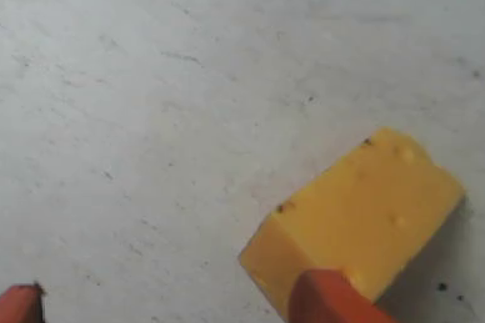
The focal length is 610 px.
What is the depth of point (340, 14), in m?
0.213
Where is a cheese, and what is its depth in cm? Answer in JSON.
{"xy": [359, 211], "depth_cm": 17.0}
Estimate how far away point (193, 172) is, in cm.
21.2
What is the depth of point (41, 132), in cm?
22.6
